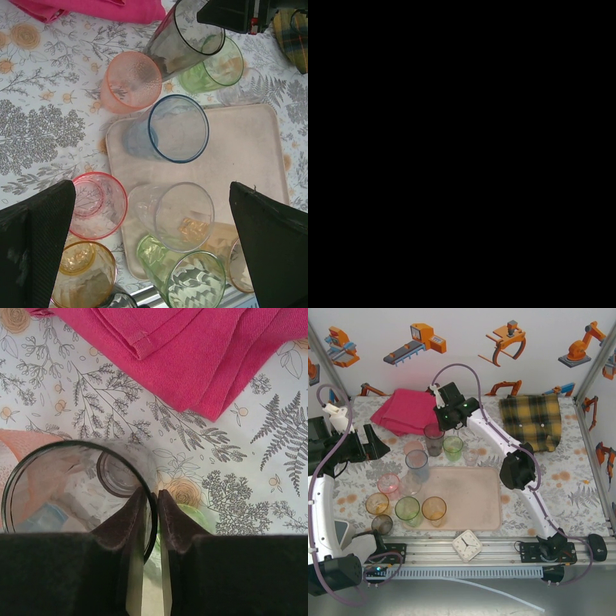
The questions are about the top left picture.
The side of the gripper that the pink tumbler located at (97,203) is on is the left.
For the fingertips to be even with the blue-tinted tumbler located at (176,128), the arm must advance 0.178 m.
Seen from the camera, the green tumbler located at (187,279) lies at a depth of 0.299 m.
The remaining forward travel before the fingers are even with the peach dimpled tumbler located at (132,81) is 0.275 m.
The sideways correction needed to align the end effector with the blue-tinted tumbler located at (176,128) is 0.036 m right.
